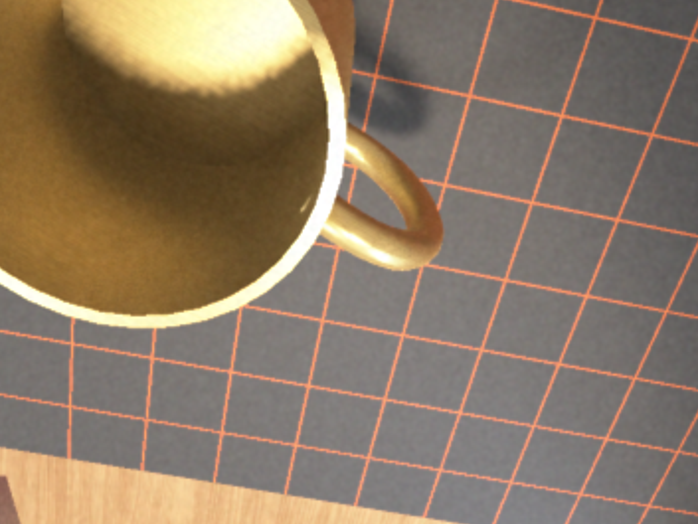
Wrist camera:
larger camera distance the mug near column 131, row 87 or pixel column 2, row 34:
the mug near column 131, row 87
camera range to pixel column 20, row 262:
176 mm
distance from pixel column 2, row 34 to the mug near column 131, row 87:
53 mm
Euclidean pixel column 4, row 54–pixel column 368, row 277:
137 mm
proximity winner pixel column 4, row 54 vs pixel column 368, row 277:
pixel column 4, row 54
